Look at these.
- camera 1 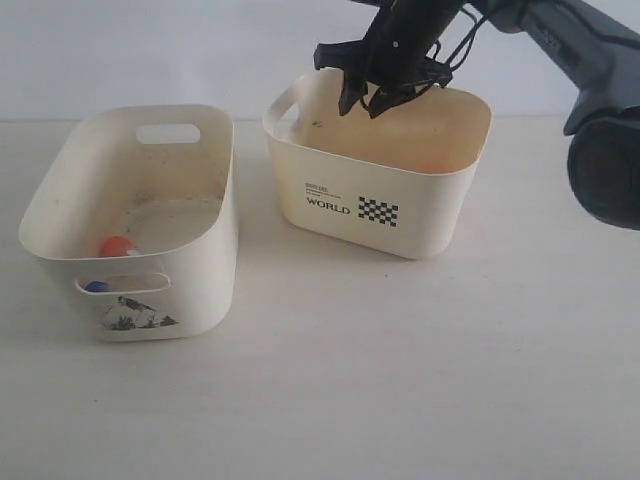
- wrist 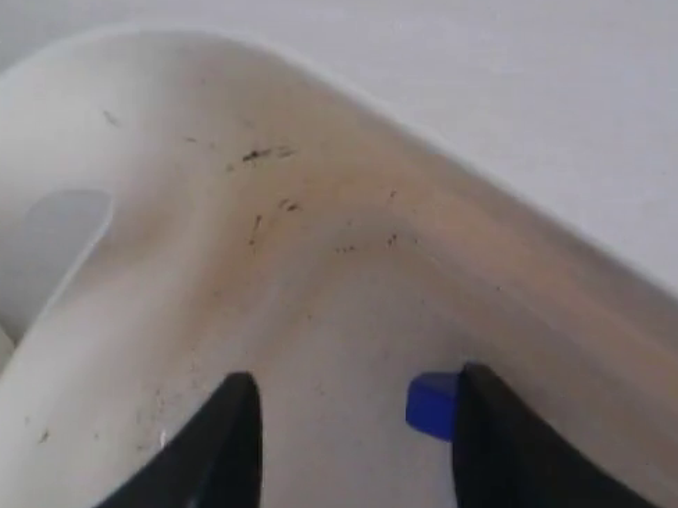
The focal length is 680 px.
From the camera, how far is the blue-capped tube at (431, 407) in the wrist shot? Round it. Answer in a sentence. Its depth is about 23 centimeters.
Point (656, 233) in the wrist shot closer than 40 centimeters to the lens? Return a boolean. True
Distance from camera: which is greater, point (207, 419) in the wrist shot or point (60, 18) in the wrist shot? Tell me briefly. point (60, 18) in the wrist shot
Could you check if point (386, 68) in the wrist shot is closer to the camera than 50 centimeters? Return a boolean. True
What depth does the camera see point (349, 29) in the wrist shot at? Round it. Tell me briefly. 25 centimeters.
